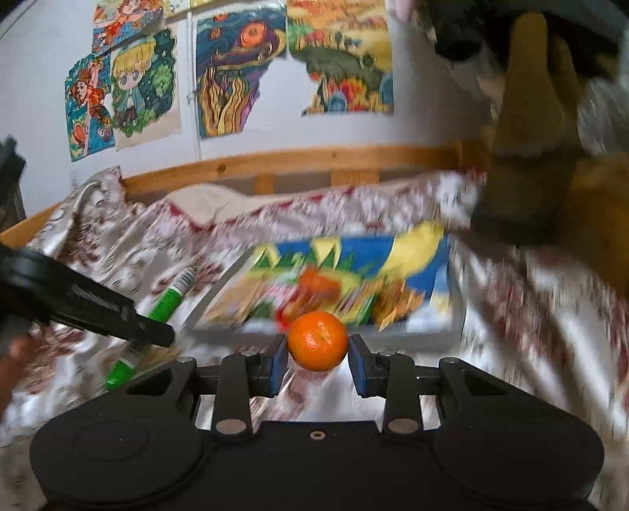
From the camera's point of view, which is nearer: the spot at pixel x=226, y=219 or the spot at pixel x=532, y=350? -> The spot at pixel x=532, y=350 is closer.
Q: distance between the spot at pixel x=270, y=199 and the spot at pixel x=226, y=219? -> About 4.5 in.
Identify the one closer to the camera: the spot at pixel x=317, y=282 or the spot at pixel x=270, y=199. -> The spot at pixel x=317, y=282 is closest.
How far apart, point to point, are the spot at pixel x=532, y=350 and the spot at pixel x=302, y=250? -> 16.4 in or so.
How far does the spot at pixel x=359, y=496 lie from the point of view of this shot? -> About 1.5 in from the camera.
